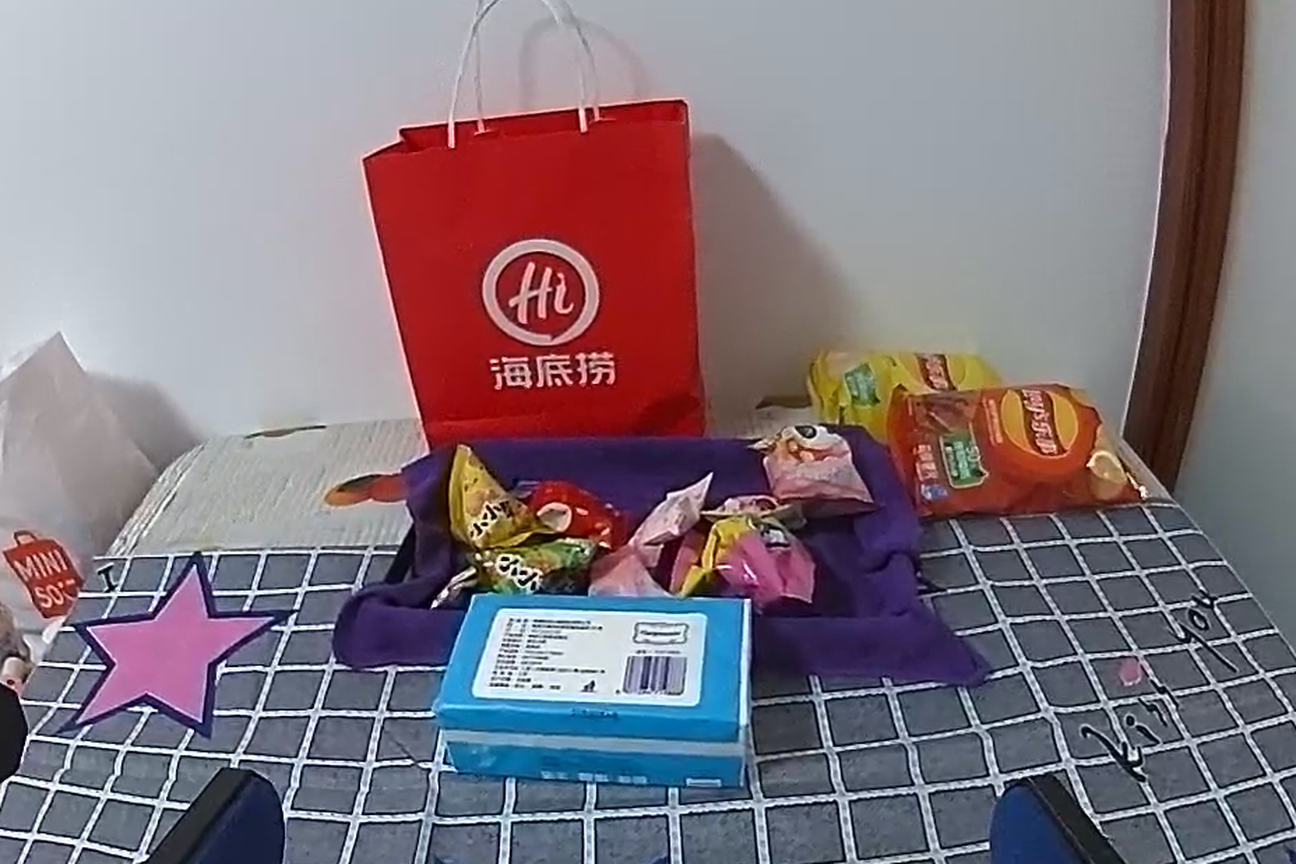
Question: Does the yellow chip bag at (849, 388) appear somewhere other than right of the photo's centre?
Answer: no

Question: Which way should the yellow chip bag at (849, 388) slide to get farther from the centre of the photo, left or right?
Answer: right

